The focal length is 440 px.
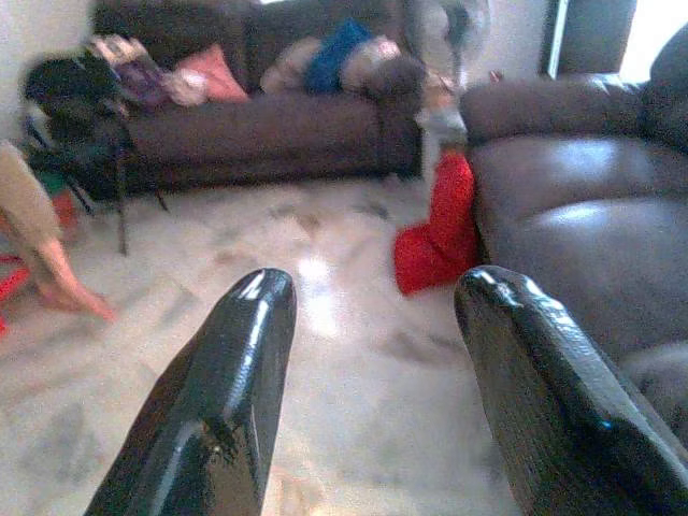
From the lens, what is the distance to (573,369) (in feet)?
0.203

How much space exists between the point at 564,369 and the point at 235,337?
50mm

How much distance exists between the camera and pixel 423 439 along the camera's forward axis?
37.20 inches

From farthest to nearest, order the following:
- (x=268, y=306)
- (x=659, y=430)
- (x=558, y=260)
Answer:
(x=558, y=260), (x=268, y=306), (x=659, y=430)

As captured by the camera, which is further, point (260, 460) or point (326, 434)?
point (326, 434)

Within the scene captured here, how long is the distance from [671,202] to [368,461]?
0.812 meters

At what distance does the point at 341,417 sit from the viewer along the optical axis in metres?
1.009

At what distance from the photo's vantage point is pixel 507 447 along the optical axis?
0.253 feet

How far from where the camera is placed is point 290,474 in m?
0.906

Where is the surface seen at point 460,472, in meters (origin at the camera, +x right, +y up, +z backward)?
(0.223, -0.433, -0.880)

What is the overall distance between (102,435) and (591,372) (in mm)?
1188

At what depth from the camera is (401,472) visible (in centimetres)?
89.1

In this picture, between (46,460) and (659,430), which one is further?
(46,460)

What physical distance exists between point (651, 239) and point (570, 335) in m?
0.910

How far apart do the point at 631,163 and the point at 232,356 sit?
3.886 ft

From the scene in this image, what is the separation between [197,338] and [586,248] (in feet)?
2.879

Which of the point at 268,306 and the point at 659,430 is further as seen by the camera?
the point at 268,306

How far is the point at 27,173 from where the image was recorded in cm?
119.9

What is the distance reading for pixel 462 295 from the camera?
0.333ft

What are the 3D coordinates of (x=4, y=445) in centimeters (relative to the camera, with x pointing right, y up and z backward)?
(-78.8, -43.0, -99.8)

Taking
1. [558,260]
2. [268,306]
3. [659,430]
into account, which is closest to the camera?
[659,430]

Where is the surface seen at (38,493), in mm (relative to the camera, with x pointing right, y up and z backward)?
(-640, -486, -898)

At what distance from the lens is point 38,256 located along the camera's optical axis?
4.196ft
